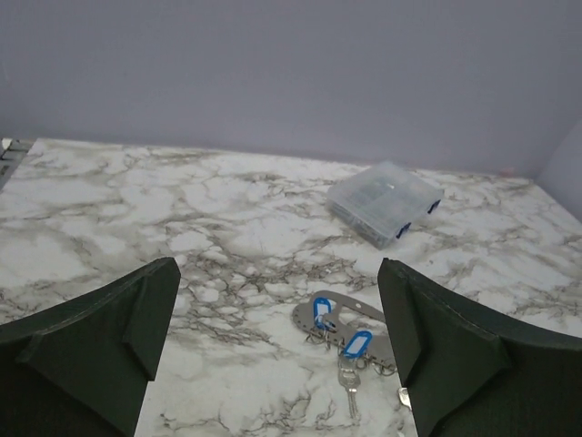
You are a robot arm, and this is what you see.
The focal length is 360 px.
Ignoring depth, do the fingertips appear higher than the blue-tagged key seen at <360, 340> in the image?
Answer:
yes
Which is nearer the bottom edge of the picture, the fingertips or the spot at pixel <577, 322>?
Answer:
the spot at pixel <577, 322>
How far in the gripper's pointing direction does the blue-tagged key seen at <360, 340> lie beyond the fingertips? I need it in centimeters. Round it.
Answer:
9 cm
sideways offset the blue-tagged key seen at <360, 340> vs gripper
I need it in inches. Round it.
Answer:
right 3 in
